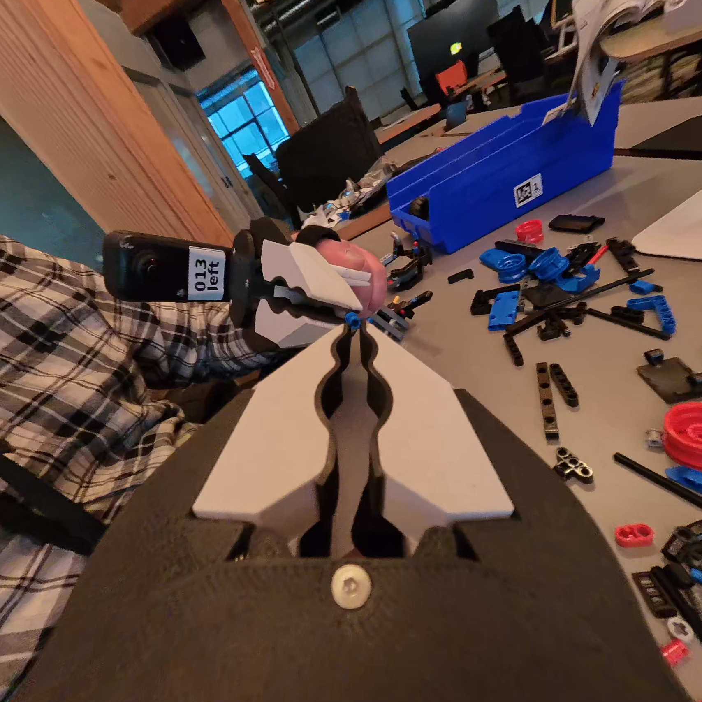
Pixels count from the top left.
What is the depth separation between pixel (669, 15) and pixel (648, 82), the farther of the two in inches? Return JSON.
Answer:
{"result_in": 94.5}
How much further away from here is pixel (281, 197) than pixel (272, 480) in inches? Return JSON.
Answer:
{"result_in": 84.5}
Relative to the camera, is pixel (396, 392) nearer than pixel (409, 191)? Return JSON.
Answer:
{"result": true}
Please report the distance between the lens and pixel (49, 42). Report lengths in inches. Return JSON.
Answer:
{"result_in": 21.4}
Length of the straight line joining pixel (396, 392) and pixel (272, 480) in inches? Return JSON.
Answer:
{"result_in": 1.6}
